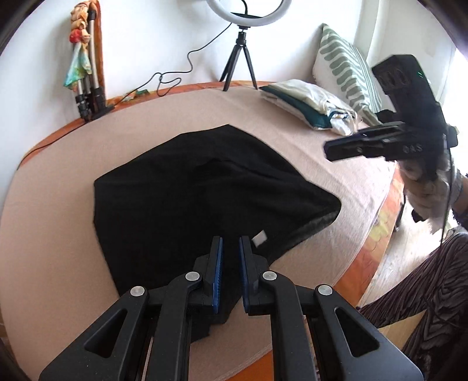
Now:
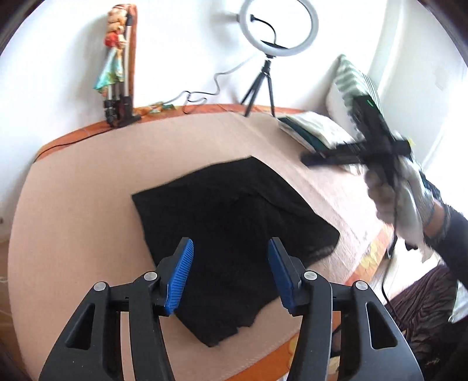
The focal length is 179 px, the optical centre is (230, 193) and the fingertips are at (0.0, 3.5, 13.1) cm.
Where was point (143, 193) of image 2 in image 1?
[105, 175]
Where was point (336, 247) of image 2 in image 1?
[338, 217]
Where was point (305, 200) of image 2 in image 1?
[294, 167]
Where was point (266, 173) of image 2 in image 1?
[245, 140]
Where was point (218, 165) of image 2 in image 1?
[186, 134]
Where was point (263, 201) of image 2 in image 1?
[243, 170]
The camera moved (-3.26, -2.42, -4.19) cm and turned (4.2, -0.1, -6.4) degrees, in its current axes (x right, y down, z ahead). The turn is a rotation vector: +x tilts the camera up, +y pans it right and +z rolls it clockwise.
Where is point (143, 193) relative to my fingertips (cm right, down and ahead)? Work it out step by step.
Match in image 1: (105, 175)
Lens distortion: too large to triangulate
Depth ≈ 23.7 cm
Right of the camera ≈ -12.6 cm
Down from the camera ≈ -0.1 cm
From the fingertips = (right, down, depth) − fingertips = (-12.6, -0.1, 23.7) − (0.0, 3.5, 13.1) = (-12.6, -3.6, 10.6) cm
Would the fingertips close on that exact spot? no
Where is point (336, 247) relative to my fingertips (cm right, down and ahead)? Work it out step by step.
Match in image 1: (338, 217)
Lens distortion: too large to triangulate
Depth ≈ 24.1 cm
Right of the camera ≈ 16.9 cm
Down from the camera ≈ 8.6 cm
From the fingertips = (right, down, depth) − fingertips = (16.9, 8.6, 24.1) − (0.0, 3.5, 13.1) = (16.9, 5.1, 11.0) cm
Would the fingertips close on that exact spot? no
